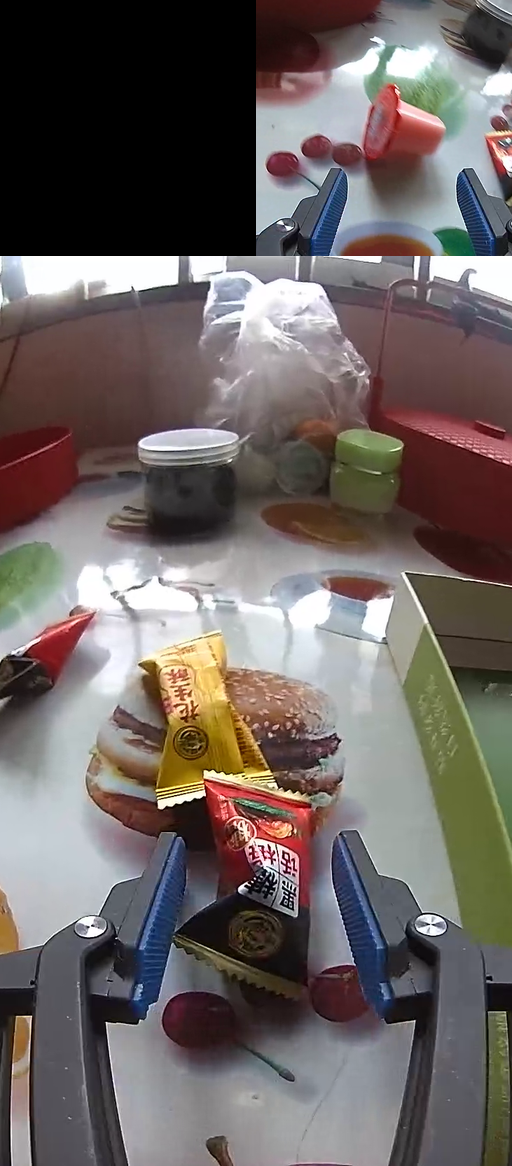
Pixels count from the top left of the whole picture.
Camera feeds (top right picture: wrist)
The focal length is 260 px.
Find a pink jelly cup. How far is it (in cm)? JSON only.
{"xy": [401, 127], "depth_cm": 14.1}
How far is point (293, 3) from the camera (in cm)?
19.9
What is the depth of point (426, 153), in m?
0.163
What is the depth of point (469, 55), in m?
0.274
